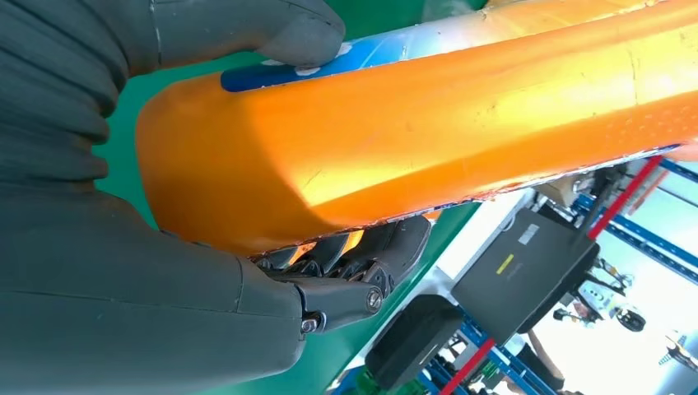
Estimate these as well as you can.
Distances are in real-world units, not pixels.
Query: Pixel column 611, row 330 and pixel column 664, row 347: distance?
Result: 1.5 feet
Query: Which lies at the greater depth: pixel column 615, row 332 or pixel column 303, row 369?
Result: Pixel column 615, row 332
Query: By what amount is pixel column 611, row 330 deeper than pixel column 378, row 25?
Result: 9.5 feet
